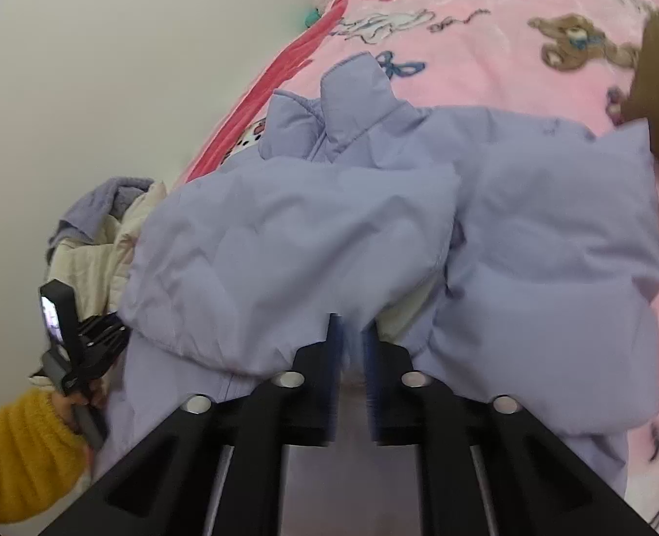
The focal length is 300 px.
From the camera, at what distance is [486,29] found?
32.9 cm

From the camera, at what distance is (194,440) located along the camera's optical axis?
0.191ft

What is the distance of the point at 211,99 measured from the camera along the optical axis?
2.678ft

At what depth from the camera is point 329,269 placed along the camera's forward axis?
13.5 cm

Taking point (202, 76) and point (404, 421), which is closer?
point (404, 421)

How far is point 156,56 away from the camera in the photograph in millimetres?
615

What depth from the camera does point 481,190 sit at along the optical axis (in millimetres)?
142

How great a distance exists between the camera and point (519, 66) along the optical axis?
0.251 meters

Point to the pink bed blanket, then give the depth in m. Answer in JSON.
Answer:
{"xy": [497, 49], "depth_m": 0.288}

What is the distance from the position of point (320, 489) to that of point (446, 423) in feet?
0.392

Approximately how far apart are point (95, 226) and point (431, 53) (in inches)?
25.03

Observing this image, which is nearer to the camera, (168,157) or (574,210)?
(574,210)

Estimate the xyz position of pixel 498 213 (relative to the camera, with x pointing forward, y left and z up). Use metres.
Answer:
(0.137, -0.088, 0.028)

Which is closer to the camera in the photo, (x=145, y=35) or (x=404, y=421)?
(x=404, y=421)

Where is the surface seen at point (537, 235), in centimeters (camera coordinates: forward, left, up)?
(12.4, -10.3, 1.5)

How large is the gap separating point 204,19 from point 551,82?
103.5 centimetres

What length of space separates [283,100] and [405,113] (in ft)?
0.494

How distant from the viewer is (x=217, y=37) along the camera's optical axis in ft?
2.473

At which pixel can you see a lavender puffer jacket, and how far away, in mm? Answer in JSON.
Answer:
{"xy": [522, 234], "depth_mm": 128}
